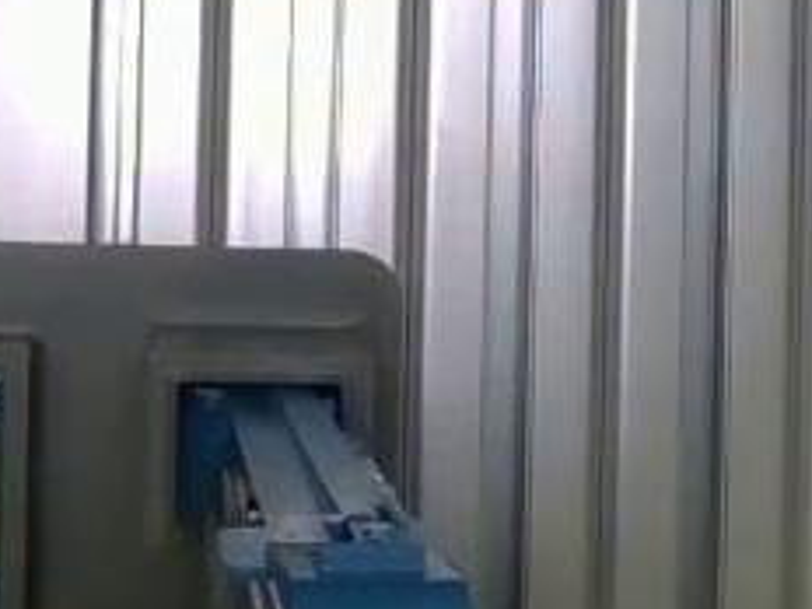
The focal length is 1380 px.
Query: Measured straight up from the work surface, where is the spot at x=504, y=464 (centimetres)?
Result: 0.0 cm
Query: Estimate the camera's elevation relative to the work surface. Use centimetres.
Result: 27.5 cm
